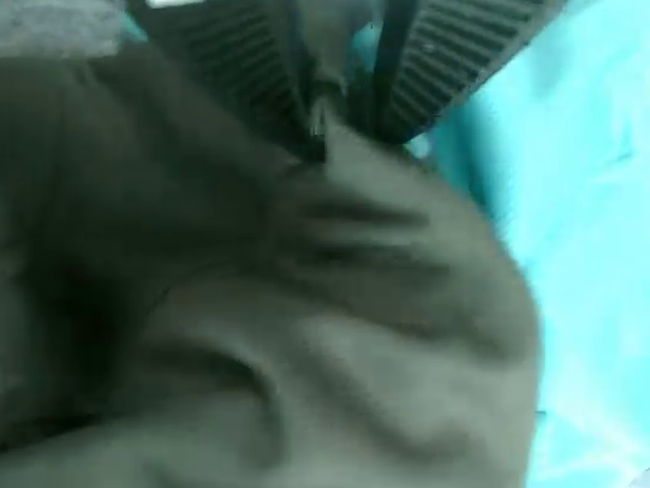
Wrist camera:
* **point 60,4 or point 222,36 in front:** point 222,36
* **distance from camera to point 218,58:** 4 inches
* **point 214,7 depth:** 3 inches
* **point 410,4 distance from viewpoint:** 3 inches
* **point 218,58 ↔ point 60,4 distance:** 5 inches
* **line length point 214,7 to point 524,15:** 2 inches
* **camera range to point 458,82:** 4 inches
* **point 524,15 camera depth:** 3 inches
